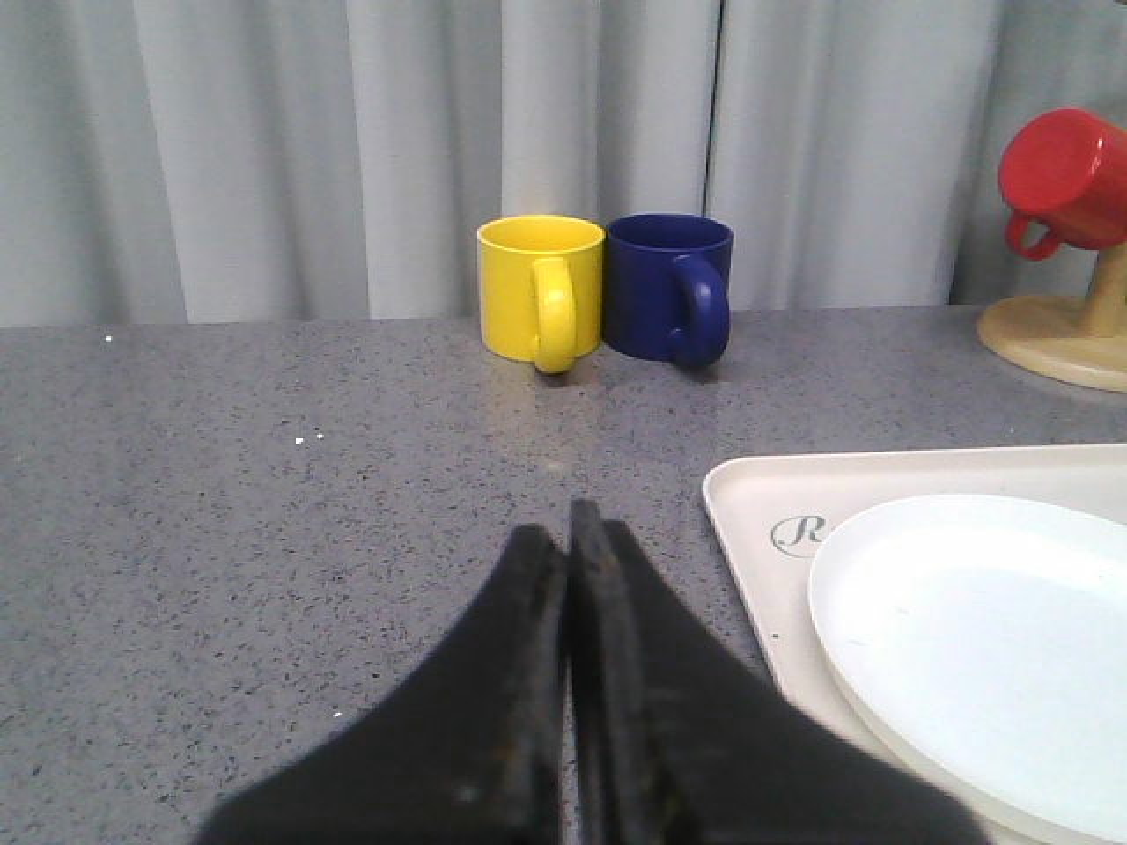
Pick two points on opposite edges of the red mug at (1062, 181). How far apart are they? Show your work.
Real span ≈ 7.9 cm
Endpoints: (1062, 108), (1062, 242)
Span in the image = 242 - 108 = 134 px
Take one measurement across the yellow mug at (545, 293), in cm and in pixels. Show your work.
Real span ≈ 8.5 cm
Endpoints: (479, 293), (601, 293)
Span in the image = 601 - 479 = 122 px
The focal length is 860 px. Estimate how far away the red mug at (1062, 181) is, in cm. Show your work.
Depth = focal length · real span / span in the image = 860 · 7.9 / 134 = 50.7 cm
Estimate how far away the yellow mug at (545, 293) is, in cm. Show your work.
Depth = focal length · real span / span in the image = 860 · 8.5 / 122 = 59.9 cm
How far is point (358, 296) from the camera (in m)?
0.691
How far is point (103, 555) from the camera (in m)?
0.408
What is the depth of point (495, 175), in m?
0.656
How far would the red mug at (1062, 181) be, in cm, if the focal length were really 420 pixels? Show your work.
Depth = focal length · real span / span in the image = 420 · 7.9 / 134 = 24.8 cm
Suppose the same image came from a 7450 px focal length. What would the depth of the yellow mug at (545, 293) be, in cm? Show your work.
Depth = focal length · real span / span in the image = 7450 · 8.5 / 122 = 519.1 cm
